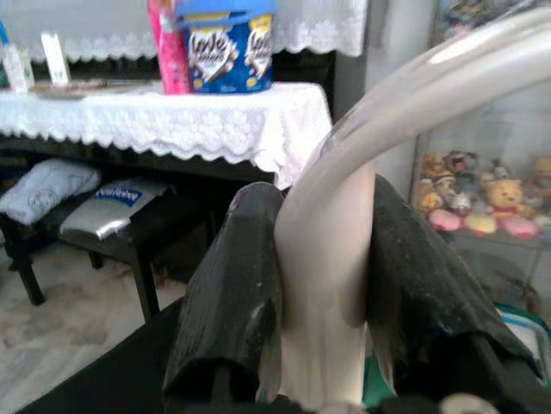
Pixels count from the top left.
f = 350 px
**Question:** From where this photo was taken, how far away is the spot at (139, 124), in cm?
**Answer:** The spot at (139, 124) sits 71.7 cm from the camera.

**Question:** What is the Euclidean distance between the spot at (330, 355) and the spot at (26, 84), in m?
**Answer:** In the real scene, the spot at (330, 355) and the spot at (26, 84) are separated by 1.204 m, point to point.

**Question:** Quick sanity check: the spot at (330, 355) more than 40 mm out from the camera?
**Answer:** Yes.

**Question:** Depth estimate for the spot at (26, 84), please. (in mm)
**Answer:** The distance between the lens and the spot at (26, 84) is 980 mm.

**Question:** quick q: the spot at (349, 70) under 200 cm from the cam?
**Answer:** Yes.

